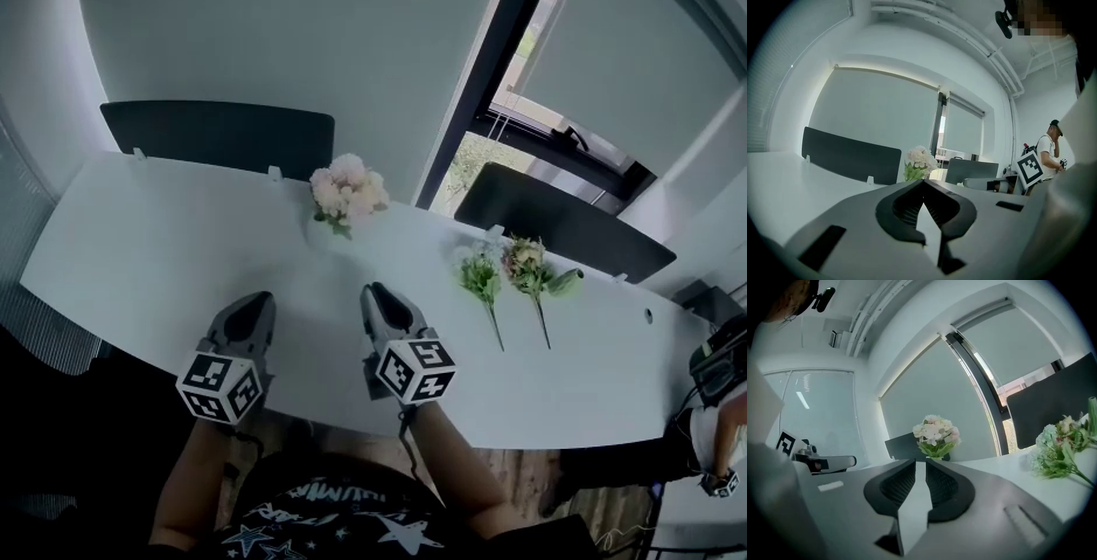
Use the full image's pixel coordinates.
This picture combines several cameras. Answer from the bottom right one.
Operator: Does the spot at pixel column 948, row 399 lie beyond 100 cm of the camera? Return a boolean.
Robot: False
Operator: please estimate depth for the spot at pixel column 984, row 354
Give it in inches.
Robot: The depth is 16.2 in.
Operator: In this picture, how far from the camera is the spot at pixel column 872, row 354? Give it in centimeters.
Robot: It's roughly 117.2 cm from the lens.
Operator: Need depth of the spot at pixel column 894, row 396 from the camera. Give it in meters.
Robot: The depth is 1.015 m.
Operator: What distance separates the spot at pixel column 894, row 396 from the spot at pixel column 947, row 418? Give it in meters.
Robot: Estimated: 0.738 m.
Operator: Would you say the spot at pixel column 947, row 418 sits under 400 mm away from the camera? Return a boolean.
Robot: False
